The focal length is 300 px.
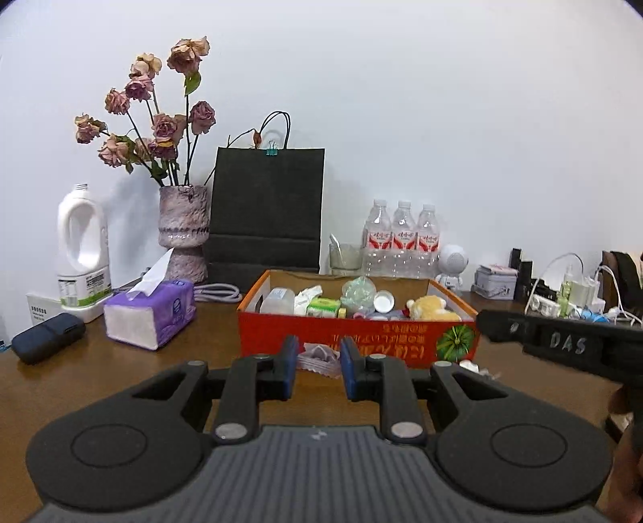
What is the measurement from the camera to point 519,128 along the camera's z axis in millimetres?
683

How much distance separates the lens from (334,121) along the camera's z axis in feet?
2.30

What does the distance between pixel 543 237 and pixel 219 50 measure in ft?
3.68

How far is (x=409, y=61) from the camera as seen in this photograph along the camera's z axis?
0.65 m

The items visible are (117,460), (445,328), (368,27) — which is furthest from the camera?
(368,27)

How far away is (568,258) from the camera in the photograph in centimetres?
75.4

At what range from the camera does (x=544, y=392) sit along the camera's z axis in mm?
296

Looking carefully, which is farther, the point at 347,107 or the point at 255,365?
the point at 347,107

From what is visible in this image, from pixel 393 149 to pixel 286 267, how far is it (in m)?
0.41

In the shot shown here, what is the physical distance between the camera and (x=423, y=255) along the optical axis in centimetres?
72.2

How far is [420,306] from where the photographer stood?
458 millimetres

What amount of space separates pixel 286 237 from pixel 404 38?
2.165 ft

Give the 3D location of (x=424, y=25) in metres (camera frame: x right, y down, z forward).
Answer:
(0.302, -0.715, 0.621)

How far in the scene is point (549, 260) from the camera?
2.521 feet

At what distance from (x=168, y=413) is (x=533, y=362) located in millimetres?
505

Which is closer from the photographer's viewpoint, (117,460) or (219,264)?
(117,460)

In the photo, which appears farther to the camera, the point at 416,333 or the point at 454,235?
the point at 454,235

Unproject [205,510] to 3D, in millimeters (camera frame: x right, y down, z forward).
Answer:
(-19, 40, 35)

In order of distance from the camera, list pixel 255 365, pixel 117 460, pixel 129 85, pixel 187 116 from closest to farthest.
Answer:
pixel 117 460 → pixel 255 365 → pixel 129 85 → pixel 187 116

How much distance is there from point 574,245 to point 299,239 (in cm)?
91.7

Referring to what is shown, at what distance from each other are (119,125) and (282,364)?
97.4 centimetres

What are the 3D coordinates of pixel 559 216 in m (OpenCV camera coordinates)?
(0.773, -0.174, 0.735)

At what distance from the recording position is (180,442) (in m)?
0.05
